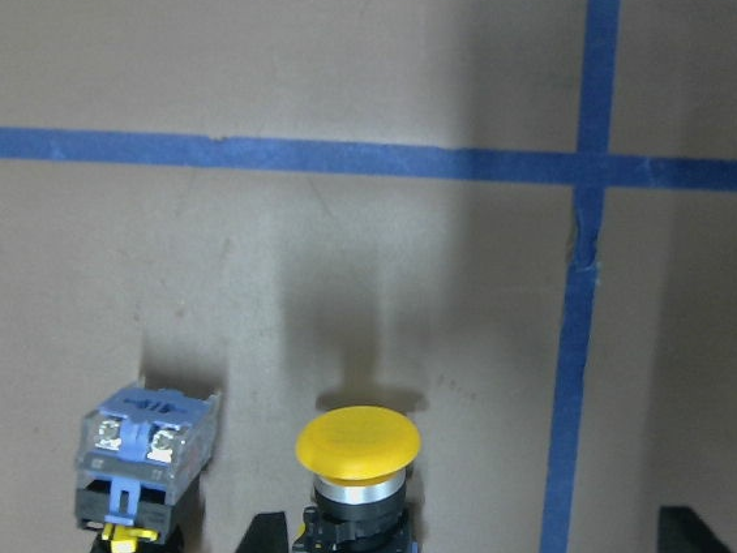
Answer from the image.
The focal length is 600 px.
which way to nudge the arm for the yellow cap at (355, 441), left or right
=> left
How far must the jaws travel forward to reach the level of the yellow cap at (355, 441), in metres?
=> 0.029
